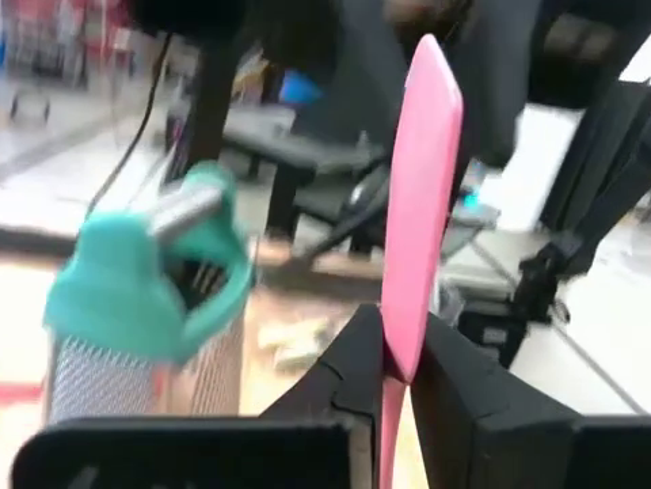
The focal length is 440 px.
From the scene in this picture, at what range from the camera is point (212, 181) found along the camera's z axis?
27.6 cm

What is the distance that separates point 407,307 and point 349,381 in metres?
0.020

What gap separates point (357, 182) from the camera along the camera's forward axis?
107.4 centimetres

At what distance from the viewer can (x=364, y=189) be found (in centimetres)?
93.7

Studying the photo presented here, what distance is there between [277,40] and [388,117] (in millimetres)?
54

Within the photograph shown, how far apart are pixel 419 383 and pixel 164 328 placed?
0.552 feet

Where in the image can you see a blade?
(425, 178)

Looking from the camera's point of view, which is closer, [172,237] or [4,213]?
[172,237]

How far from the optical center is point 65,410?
0.226 meters

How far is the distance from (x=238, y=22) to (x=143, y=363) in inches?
6.47

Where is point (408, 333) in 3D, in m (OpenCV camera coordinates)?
(0.016, 0.017, 0.081)

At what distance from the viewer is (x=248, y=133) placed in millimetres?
1003

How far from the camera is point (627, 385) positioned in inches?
85.03

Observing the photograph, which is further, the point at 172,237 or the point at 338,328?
the point at 338,328

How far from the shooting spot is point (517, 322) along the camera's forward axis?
75.0 centimetres

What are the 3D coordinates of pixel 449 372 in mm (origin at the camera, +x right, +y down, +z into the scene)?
(20, 21, 70)

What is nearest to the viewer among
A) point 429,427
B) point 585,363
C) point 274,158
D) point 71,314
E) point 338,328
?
point 429,427

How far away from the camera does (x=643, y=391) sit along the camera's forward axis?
2.138 metres
